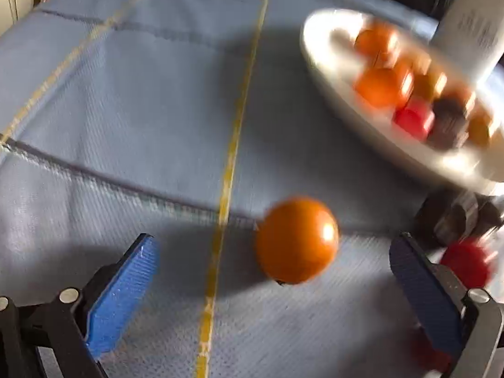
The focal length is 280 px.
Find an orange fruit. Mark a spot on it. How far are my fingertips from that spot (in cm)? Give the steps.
Where the fingertips would meet: at (273, 232), depth ≈ 13.1 cm
Orange fruit: at (296, 242), depth ≈ 10.5 cm
Forward = object depth − fingertip depth = 10.5 − 13.1 = -2.6 cm
Right of the fingertips ≈ 0.9 cm
Down from the fingertips ≈ -0.3 cm
Straight-line distance = √(forward² + right² + down²) = √((-2.6)² + 0.9² + (-0.3)²) = 2.8 cm
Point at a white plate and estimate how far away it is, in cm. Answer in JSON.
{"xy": [485, 171], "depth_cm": 21.5}
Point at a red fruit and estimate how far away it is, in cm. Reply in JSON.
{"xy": [465, 256], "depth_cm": 12.6}
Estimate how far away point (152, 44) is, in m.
0.222
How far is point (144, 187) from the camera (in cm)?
13.8
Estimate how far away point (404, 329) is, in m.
0.120
